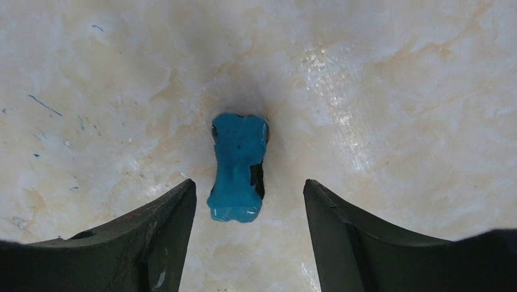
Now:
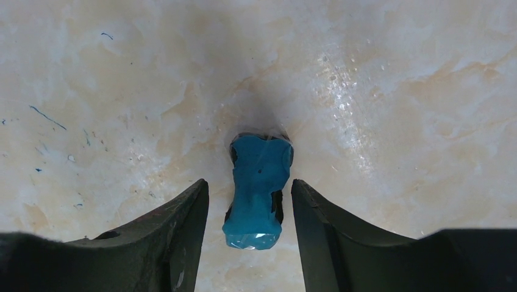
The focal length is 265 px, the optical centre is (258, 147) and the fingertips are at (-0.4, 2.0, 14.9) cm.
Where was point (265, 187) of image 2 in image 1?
[244, 161]
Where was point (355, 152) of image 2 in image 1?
[328, 130]
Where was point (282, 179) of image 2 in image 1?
[260, 154]
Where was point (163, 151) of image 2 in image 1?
[151, 134]
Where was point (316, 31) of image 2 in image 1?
[285, 18]
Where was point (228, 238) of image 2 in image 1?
[212, 211]
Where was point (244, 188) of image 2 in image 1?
[224, 162]
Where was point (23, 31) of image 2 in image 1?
[22, 25]
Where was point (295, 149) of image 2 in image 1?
[272, 127]
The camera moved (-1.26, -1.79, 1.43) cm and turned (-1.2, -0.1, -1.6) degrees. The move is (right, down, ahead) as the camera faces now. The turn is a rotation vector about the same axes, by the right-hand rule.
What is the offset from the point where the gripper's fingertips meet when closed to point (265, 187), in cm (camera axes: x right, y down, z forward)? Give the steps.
Same point in image 1: (244, 161)
Lens distortion: small
Without the rotation = (244, 161) rotated by (1.2, 0.1, 1.6) degrees = (244, 155)
Parallax in y = 155 − 187 = -32 px
Pixels from centre = 155 − 147 = 8 px
Depth = (focal length × move down − pixels from centre × move ahead) / parallax = (265 × (-1.79) − 8 × 1.43) / (-32) = (-474.35 − 11.44) / (-32) = -485.79 / (-32) = 15.2 cm
Right of the camera = (x − centre x) × depth / focal length = (265 − 258) × 15.2 / 265 = 0.4 cm
Down from the camera = (y − centre y) × depth / focal length = (187 − 147) × 15.2 / 265 = 2.3 cm
From the fingertips = (right, down, depth) − fingertips = (0.4, 2.3, 15.2) − (-0.4, 2.0, 14.9) = (0.8, 0.3, 0.3) cm
Would the fingertips close on that exact spot? yes
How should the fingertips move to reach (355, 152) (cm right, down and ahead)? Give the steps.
Same point in image 1: (328, 130)
Lens distortion: small
Without the rotation = (328, 130) rotated by (1.2, 0.1, 1.6) degrees = (329, 126)
Parallax in x = 329 − 355 = -26 px
Pixels from centre = 329 − 258 = 71 px
Depth = (focal length × move right − pixels from centre × move ahead) / parallax = (265 × (-1.26) − 71 × 1.43) / (-26) = (-333.9 − 101.53) / (-26) = -435.43 / (-26) = 16.7 cm
Right of the camera = (x − centre x) × depth / focal length = (355 − 258) × 16.7 / 265 = 6.1 cm
Down from the camera = (y − centre y) × depth / focal length = (152 − 147) × 16.7 / 265 = 0.3 cm
From the fingertips = (right, down, depth) − fingertips = (6.1, 0.3, 16.7) − (-0.4, 2.0, 14.9) = (6.5, -1.7, 1.8) cm
Would the fingertips close on that exact spot? no
